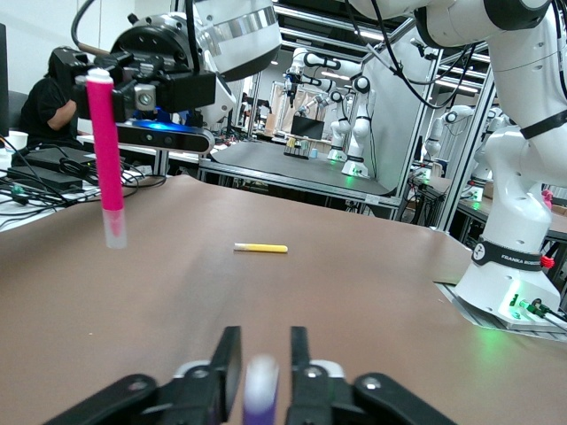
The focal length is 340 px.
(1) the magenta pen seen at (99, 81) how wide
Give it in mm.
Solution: Roughly 14mm
